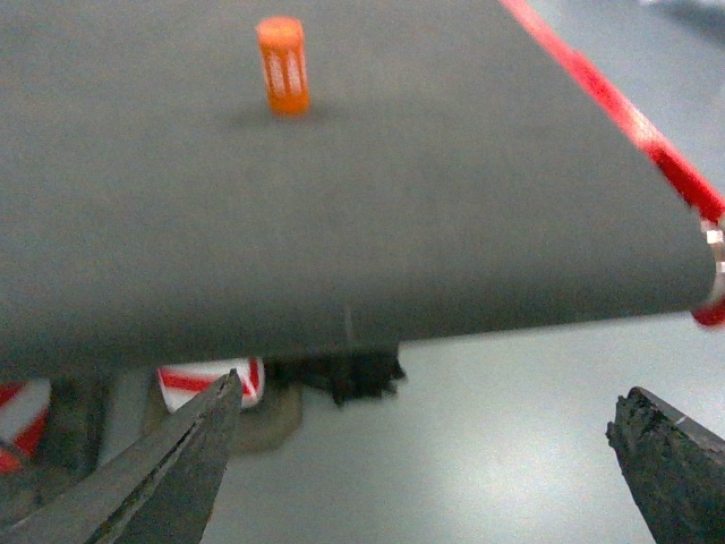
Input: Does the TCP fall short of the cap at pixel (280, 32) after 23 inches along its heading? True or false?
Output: False.
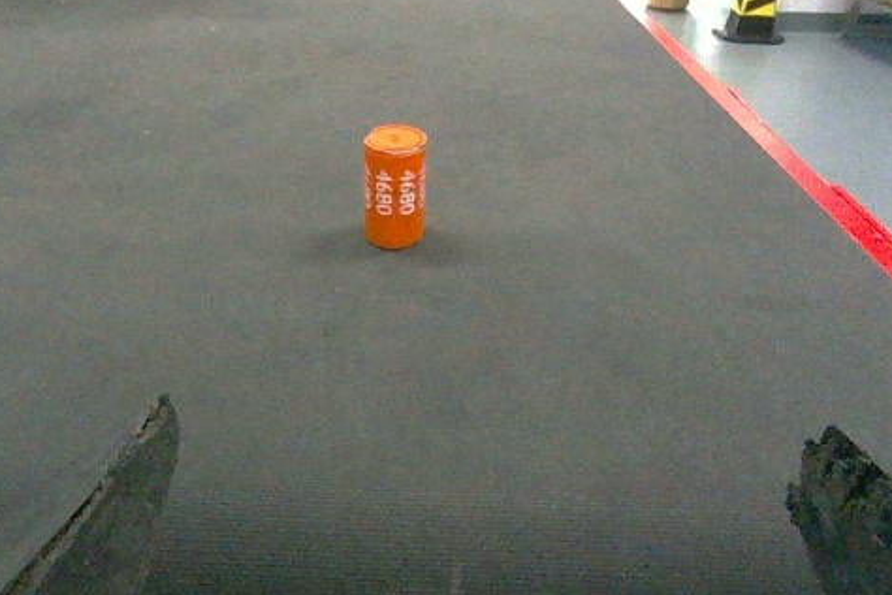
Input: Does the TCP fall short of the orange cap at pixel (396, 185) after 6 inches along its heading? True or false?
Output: True.
